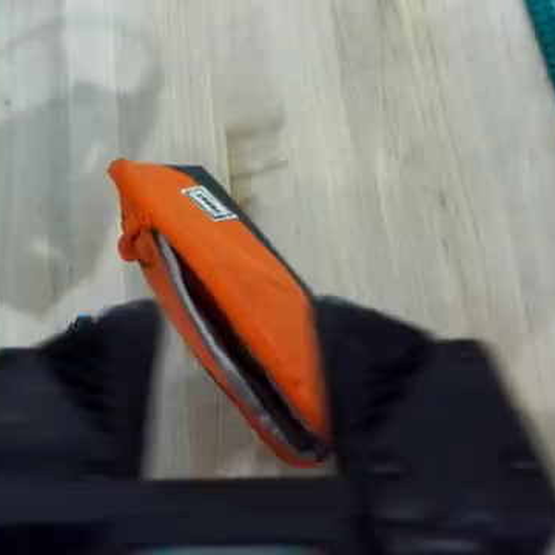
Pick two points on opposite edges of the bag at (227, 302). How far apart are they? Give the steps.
Actual size ≈ 7.6 cm
Edges: (183, 338), (281, 260)
Apparent size = sqrt((281 - 183)^2 + (338 - 260)^2) = 125 px
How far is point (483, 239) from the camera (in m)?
0.36
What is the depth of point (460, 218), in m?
0.37
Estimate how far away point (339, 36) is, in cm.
42.0
